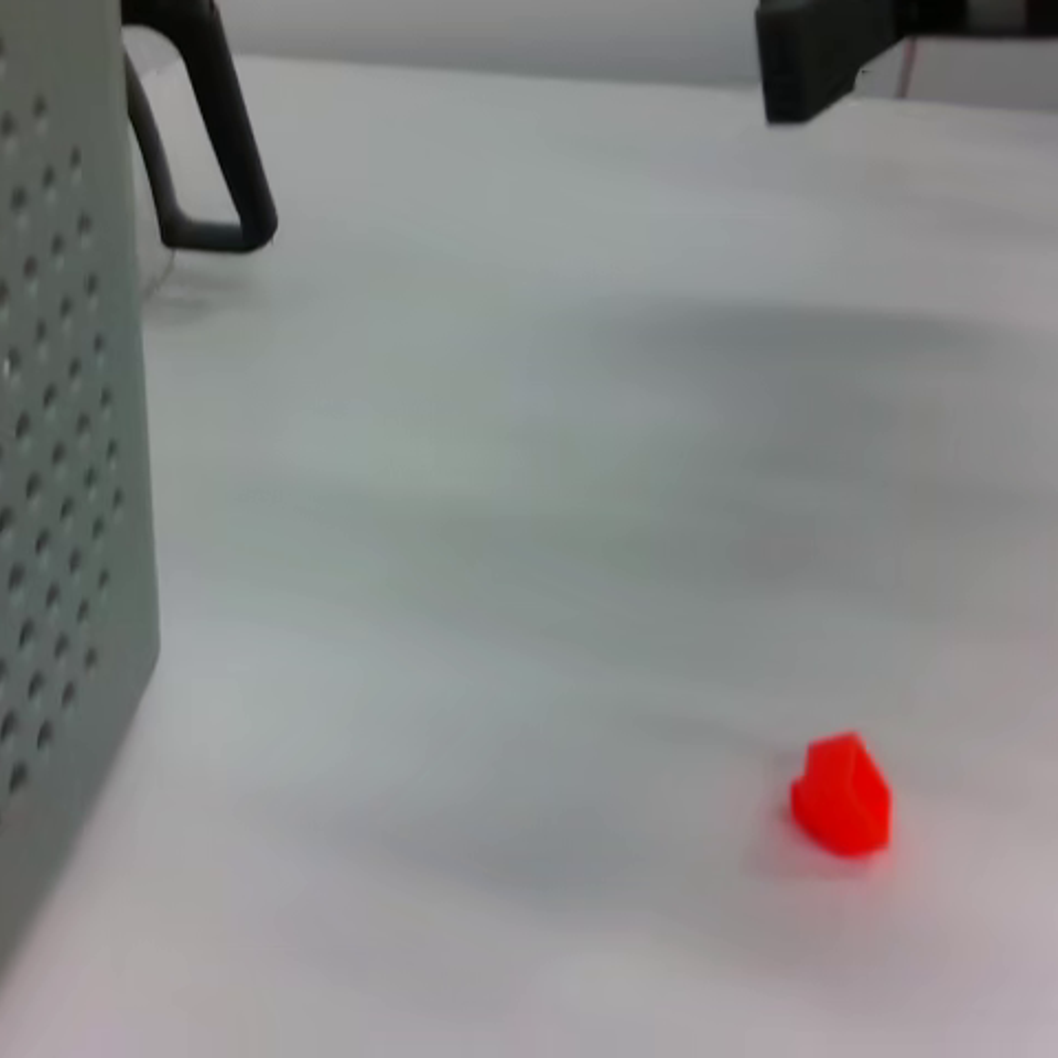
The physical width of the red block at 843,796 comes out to 1.8 centimeters.
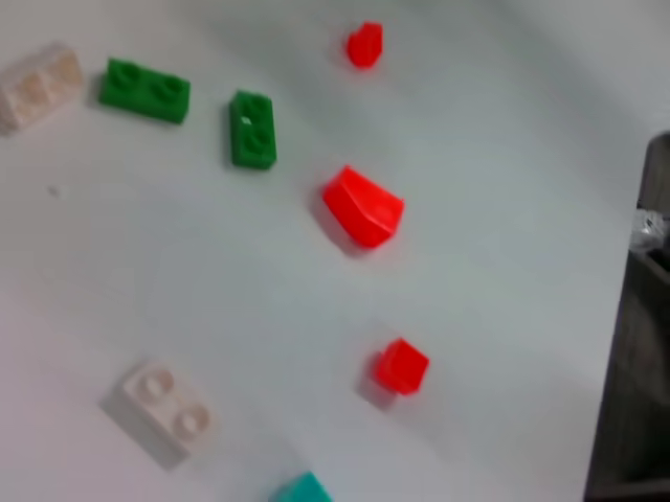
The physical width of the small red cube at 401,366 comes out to 1.8 centimeters.
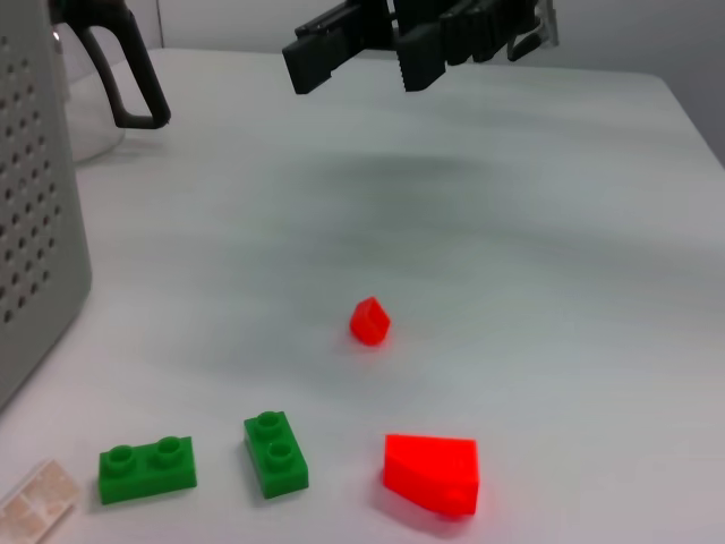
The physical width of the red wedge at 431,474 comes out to 2.4 centimeters.
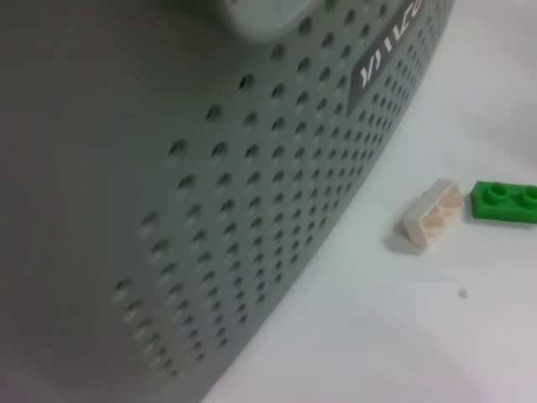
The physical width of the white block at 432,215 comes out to 2.1 centimeters.
